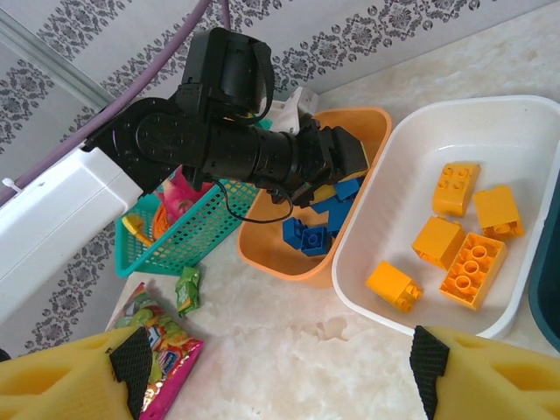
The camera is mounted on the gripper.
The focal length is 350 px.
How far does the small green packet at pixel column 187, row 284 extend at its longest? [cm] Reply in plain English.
Measured end to end, the small green packet at pixel column 187, row 284 is approximately 7 centimetres.

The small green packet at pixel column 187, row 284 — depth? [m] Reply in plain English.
From the lens, the small green packet at pixel column 187, row 284 is about 0.56 metres away.

